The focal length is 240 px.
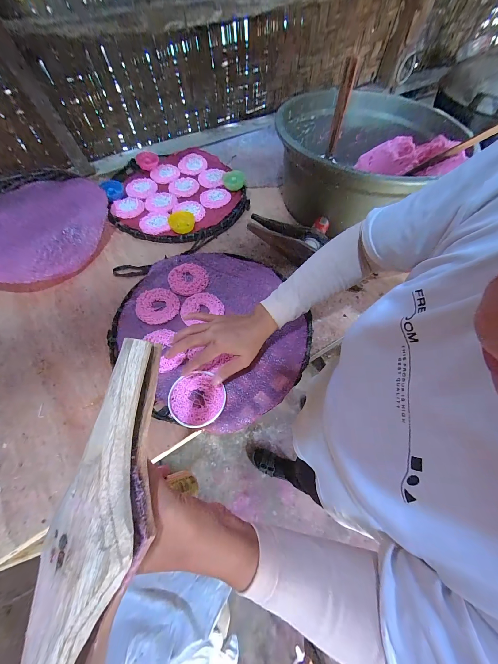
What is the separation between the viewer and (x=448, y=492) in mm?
177

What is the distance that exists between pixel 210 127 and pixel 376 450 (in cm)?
108.9

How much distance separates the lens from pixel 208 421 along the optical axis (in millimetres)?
363

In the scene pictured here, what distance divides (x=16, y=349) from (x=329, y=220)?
0.656m

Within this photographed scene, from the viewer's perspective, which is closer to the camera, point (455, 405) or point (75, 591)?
point (75, 591)

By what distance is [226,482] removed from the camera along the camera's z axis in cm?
111.5

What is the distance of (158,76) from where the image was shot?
714 mm

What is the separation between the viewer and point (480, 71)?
86.1cm

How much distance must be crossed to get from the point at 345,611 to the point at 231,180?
777 millimetres

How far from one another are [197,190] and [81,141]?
1.392 feet

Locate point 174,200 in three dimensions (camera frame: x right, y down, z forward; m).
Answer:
(-0.191, -0.338, 0.623)

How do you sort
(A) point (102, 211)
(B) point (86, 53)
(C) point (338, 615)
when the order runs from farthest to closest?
(B) point (86, 53) → (A) point (102, 211) → (C) point (338, 615)

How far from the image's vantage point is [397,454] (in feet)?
0.723

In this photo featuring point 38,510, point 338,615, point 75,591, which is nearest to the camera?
point 75,591

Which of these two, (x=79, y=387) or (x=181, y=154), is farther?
(x=181, y=154)

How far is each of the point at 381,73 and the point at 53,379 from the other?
1747 mm

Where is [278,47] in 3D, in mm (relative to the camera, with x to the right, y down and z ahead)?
(98, -938, 800)

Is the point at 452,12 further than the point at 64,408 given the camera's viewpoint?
Yes

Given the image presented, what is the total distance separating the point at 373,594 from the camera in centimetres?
22.8

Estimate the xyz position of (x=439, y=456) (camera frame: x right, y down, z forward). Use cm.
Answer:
(15.0, 9.8, 19.1)

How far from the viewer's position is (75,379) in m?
0.408

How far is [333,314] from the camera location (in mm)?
488

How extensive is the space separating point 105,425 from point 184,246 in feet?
1.570
